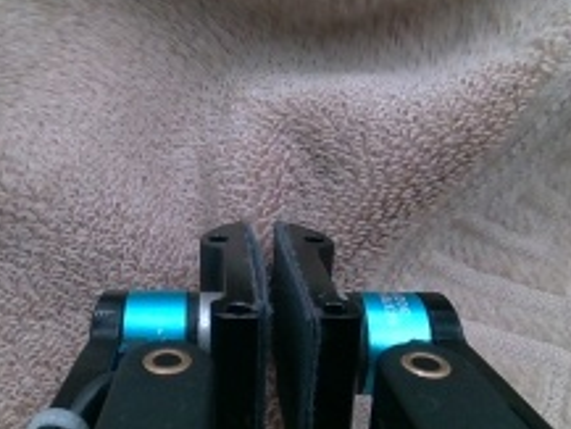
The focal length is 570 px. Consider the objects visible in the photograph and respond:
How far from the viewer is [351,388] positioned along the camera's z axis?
3.13 inches

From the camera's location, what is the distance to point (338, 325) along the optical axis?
77mm

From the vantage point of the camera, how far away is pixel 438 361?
0.239ft

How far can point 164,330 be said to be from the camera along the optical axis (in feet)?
0.257

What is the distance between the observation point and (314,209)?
0.118 m

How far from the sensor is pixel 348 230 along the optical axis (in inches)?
4.63

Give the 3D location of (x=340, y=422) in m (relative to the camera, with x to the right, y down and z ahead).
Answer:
(0.008, 0.029, 0.081)

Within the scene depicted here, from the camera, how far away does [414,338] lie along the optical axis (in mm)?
79

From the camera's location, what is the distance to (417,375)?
0.226ft

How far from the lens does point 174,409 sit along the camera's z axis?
6.1cm
